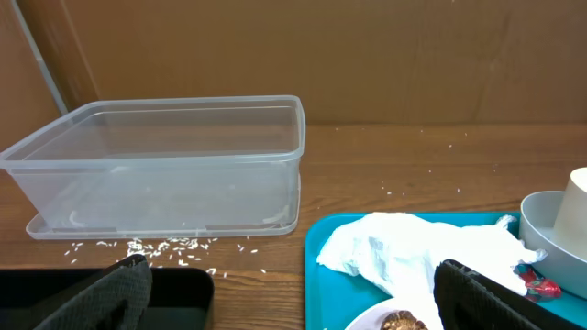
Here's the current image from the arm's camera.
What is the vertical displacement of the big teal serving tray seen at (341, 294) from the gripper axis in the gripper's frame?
down by 15.0 centimeters
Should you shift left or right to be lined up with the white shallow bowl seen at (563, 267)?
right
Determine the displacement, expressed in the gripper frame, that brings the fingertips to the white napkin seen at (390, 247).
right by 8.5 centimeters, down by 10.9 centimeters and forward by 13.4 centimeters
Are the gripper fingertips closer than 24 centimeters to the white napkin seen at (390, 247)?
yes
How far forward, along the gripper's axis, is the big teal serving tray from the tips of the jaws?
11.9 centimeters
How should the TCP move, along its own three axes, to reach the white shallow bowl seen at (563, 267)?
right by 22.9 centimeters, down by 11.6 centimeters and forward by 11.8 centimeters
